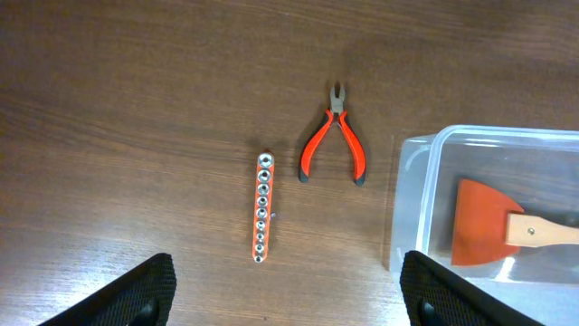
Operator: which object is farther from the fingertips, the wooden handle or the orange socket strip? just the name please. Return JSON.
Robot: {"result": "wooden handle"}
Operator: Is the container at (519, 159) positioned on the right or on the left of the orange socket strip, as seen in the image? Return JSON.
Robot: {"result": "right"}
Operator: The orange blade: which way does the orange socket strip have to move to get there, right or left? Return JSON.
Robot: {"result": "right"}
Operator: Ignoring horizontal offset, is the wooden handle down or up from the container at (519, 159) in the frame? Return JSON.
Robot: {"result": "down"}
